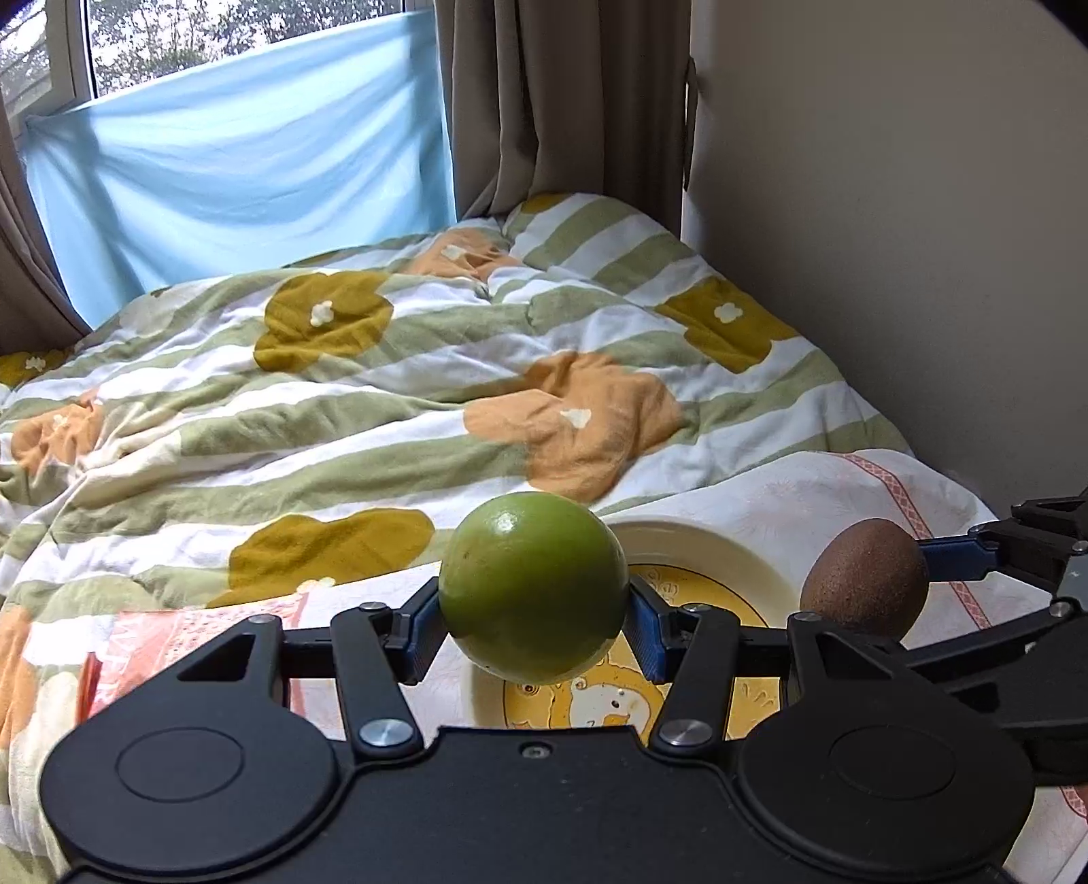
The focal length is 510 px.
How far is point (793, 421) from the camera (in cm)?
62.0
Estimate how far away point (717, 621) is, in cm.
9.8
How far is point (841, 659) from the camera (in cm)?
8.3
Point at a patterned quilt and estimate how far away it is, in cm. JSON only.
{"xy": [247, 437], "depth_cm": 62.9}
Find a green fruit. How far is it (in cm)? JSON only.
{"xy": [534, 572], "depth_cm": 11.3}
